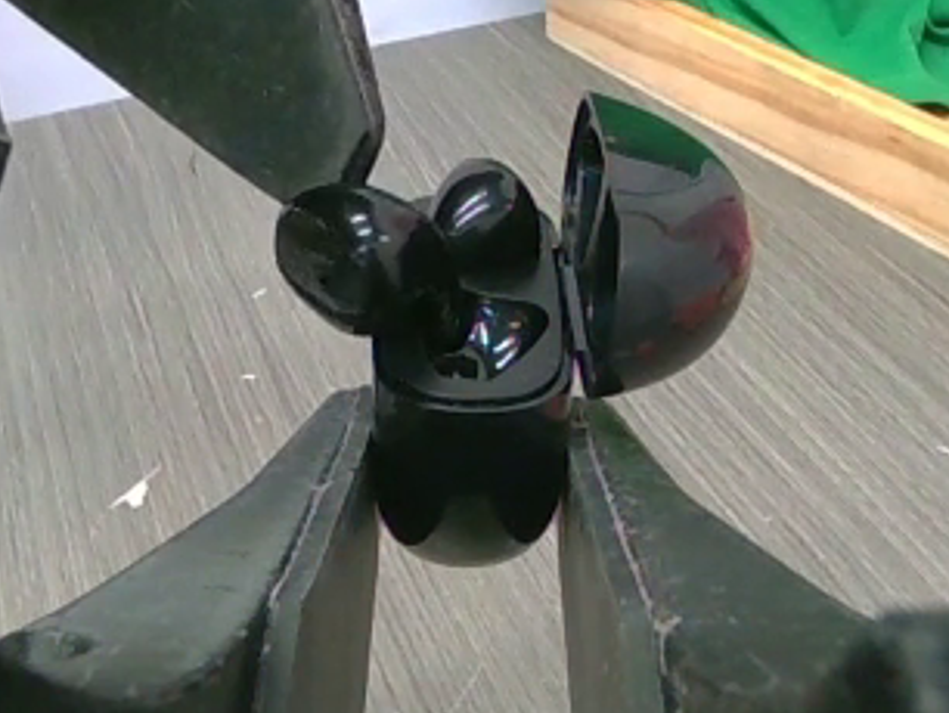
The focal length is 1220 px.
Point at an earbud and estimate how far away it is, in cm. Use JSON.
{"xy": [361, 252], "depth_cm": 11.9}
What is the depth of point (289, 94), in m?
0.13
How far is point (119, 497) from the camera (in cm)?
42.3
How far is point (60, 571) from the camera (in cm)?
39.6
